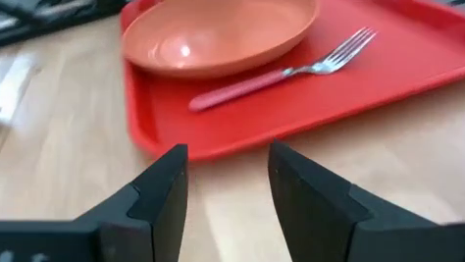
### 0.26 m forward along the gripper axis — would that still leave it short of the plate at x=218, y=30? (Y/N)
Y

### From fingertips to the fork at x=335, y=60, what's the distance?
26 cm away.

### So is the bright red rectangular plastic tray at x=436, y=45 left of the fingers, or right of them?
Right, I think.

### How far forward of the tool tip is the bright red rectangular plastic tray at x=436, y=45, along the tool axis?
Around 22 cm forward.

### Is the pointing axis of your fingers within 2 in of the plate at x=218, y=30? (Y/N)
Y

